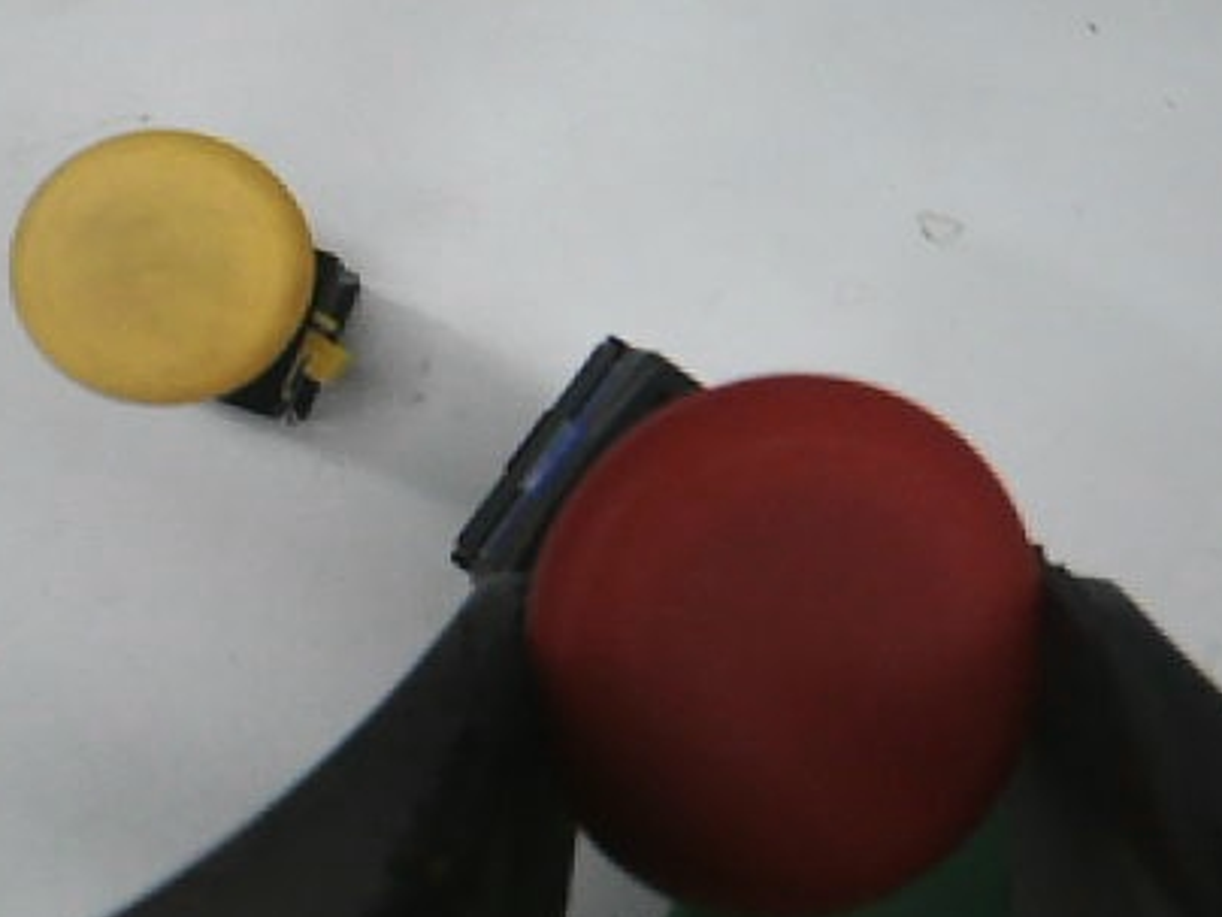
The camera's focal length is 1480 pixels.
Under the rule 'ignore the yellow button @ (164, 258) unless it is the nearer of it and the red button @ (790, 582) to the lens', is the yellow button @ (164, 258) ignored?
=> yes
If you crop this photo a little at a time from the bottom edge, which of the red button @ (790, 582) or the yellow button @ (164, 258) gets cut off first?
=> the red button
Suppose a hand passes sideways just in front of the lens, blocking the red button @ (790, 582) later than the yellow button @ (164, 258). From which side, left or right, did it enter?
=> left
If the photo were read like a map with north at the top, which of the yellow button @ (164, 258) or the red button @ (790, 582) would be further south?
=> the red button
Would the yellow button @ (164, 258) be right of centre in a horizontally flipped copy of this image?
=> yes
